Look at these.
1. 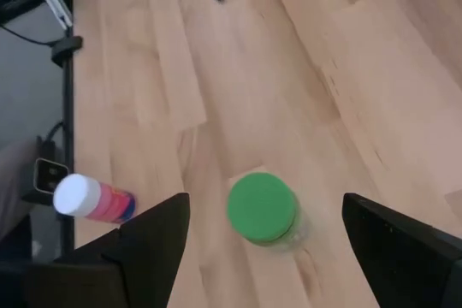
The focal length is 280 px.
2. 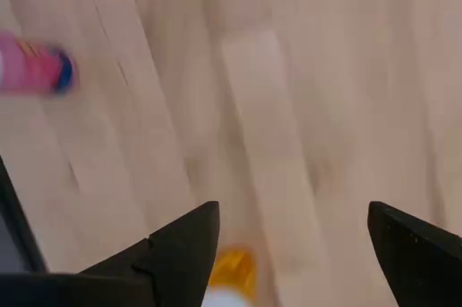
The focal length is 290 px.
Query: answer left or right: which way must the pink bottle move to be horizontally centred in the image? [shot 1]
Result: right
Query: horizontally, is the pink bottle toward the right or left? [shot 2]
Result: left
